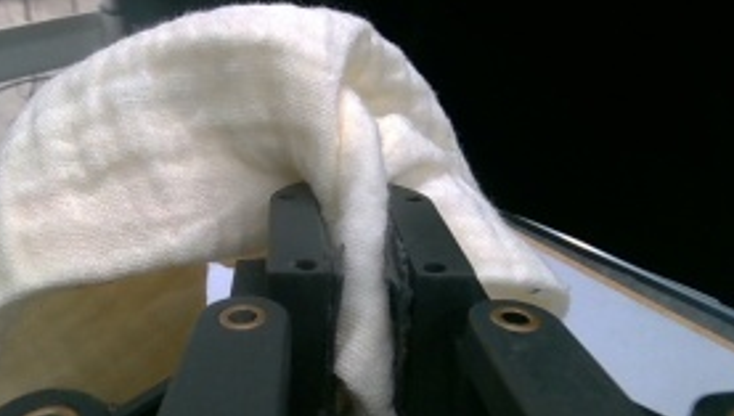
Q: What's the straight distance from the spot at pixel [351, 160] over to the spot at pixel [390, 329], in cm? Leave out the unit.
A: 3.1
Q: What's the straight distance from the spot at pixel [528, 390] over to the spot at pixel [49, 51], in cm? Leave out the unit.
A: 182.7
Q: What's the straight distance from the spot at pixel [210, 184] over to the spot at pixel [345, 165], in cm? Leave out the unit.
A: 2.8
